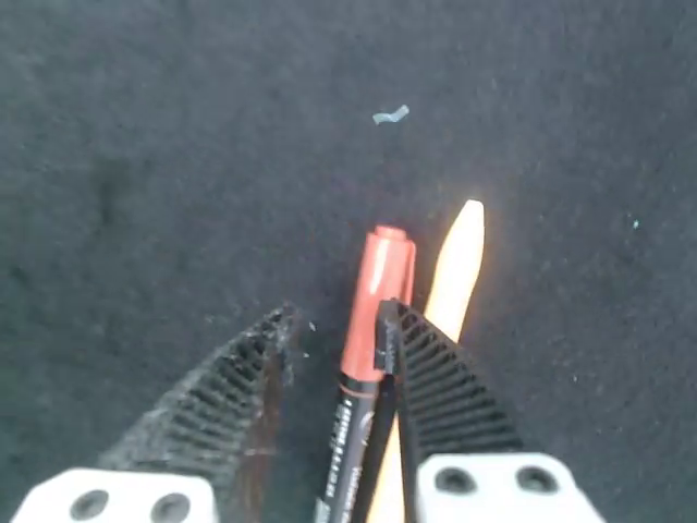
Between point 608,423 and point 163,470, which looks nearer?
point 163,470

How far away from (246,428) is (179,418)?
12 mm

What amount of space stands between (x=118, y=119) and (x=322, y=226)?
0.06 m

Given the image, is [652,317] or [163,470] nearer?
[163,470]

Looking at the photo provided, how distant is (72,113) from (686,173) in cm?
17.2

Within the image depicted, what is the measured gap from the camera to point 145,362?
14.0 cm

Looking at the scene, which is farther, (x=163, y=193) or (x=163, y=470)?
(x=163, y=193)

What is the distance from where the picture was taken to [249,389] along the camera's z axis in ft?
0.31

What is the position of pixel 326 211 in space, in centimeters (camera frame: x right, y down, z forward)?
(-0.4, -1.2, 13.7)

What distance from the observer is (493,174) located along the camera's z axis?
0.14m

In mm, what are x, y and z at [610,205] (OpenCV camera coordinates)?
(79, -14, 146)

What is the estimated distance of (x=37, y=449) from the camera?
0.464ft

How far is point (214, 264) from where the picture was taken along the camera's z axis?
0.14m

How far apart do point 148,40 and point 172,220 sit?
1.79 inches

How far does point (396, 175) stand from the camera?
0.14 m

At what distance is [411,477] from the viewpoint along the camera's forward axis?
0.275ft

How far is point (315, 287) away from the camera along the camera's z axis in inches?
5.56

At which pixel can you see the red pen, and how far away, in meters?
(376,289), 0.129 meters
